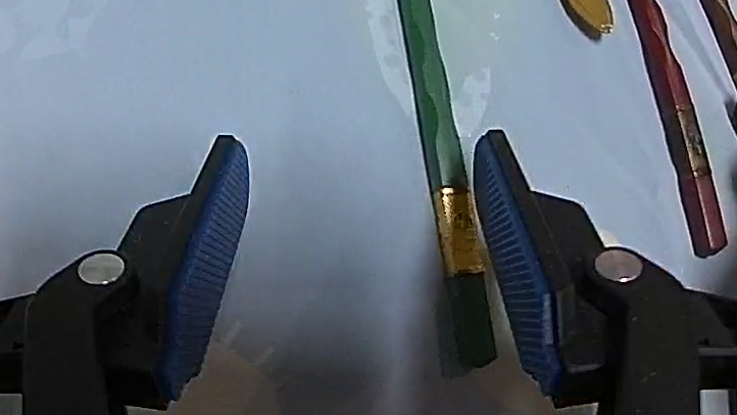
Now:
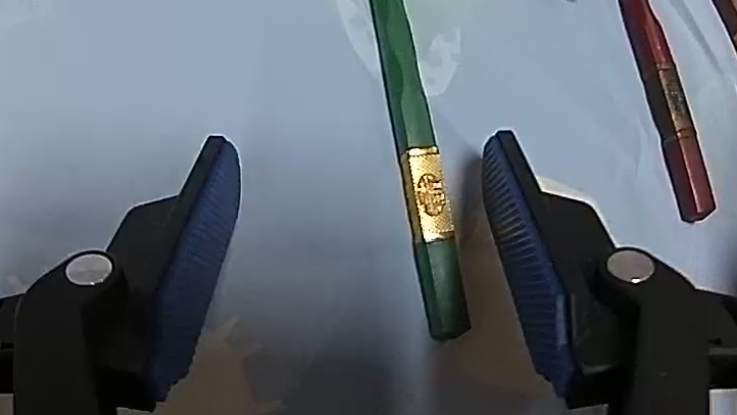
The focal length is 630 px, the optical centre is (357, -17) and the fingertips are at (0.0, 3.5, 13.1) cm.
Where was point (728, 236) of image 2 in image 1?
[728, 256]
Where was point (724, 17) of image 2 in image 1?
[726, 55]
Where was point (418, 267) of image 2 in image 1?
[449, 298]
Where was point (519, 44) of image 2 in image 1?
[547, 86]
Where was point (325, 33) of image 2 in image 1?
[360, 71]
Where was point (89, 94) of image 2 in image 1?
[126, 126]
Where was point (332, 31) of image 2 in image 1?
[367, 69]
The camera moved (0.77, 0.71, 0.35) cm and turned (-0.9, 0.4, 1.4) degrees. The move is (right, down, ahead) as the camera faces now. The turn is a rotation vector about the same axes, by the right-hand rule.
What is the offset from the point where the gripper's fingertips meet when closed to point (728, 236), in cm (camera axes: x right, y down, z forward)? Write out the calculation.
Match in image 1: (728, 256)
Lens distortion: too large to triangulate
Depth ≈ 12.7 cm
Right of the camera ≈ 9.2 cm
Down from the camera ≈ 6.3 cm
From the fingertips = (right, down, depth) - fingertips = (9.2, 6.3, 12.7) - (0.0, 3.5, 13.1) = (9.2, 2.8, -0.4) cm
Between the fingers? no
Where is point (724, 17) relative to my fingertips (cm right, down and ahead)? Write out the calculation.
Match in image 1: (726, 55)
Lens distortion: too large to triangulate
Depth ≈ 16.0 cm
Right of the camera ≈ 10.6 cm
Down from the camera ≈ 1.0 cm
From the fingertips = (right, down, depth) - fingertips = (10.6, 1.0, 16.0) - (0.0, 3.5, 13.1) = (10.6, -2.5, 2.9) cm
Between the fingers? no
